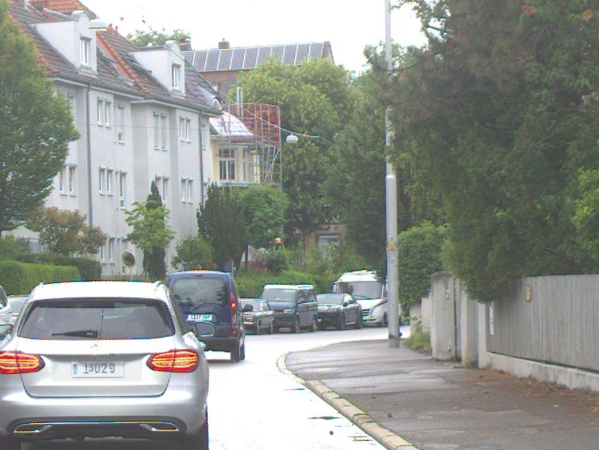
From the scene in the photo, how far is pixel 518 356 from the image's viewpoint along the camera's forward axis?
105 feet

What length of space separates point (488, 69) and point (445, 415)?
173 inches

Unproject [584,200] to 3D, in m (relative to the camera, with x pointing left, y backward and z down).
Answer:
(-3.07, -25.66, -0.26)

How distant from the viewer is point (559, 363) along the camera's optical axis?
1118 inches

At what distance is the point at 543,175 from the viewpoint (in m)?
26.6

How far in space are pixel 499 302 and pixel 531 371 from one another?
56.1 inches

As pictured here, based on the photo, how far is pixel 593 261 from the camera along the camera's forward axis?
26713mm

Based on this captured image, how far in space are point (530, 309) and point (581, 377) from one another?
3823 millimetres

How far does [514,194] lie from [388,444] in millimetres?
8743

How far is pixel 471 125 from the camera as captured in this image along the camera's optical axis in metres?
32.1

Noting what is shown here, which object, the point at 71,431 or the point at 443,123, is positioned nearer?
the point at 71,431

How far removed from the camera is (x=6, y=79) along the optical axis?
77248 mm

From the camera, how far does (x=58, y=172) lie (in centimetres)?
7842

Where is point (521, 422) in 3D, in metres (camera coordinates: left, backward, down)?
(-2.12, -22.51, 1.87)

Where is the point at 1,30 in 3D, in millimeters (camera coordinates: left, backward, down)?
(10060, -79300, -6534)

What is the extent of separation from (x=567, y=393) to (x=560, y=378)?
1.40 metres

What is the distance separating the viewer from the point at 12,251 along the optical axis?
251ft

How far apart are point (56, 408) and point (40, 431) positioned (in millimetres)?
212

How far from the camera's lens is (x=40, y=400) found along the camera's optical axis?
57.8 ft
